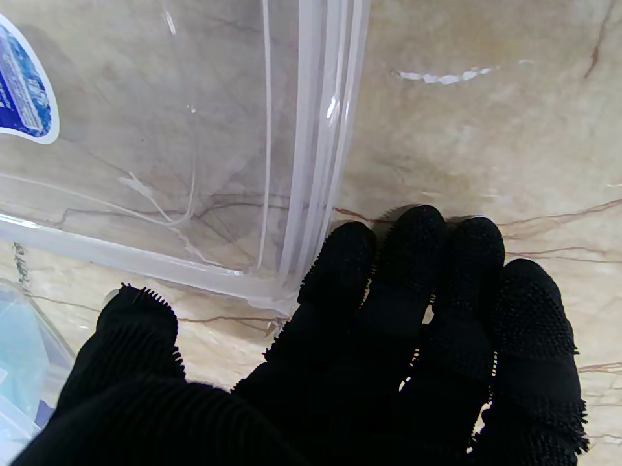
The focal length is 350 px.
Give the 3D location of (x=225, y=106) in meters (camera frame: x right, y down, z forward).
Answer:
(-0.024, -0.036, 0.103)

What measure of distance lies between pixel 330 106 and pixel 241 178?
1.52 inches

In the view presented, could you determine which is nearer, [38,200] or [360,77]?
[360,77]

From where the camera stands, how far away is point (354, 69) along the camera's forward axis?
3.49 inches

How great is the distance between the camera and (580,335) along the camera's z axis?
0.124 meters

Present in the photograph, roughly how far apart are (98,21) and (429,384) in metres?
0.133

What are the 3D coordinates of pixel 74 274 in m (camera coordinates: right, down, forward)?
(-0.118, 0.021, 0.178)

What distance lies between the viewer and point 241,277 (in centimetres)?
14.8

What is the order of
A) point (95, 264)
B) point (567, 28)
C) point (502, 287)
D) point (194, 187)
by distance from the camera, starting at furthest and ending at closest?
point (95, 264) > point (194, 187) > point (502, 287) > point (567, 28)

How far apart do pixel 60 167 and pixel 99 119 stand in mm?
33

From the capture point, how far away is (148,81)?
104 mm

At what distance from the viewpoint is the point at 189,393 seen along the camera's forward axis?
0.061 metres

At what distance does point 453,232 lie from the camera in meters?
0.114

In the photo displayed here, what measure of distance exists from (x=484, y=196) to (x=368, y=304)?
0.046 m

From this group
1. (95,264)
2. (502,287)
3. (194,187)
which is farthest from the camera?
(95,264)

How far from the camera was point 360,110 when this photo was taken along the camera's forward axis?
3.72 inches

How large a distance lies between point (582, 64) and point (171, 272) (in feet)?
0.511

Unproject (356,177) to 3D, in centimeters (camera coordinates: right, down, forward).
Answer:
(1.4, -1.7, 10.7)

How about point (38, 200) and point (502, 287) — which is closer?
point (502, 287)

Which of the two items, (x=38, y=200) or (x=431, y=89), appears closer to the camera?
(x=431, y=89)

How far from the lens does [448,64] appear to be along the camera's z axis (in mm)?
83

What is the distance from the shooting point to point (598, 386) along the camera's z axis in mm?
137

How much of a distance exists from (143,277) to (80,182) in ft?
0.164
